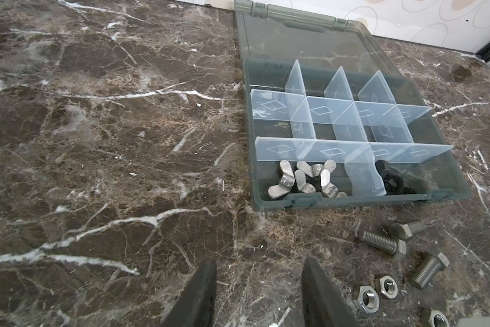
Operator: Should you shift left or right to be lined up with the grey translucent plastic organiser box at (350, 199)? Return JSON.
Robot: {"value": "right"}
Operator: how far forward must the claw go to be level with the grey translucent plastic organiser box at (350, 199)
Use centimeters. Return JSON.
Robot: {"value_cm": 12.4}
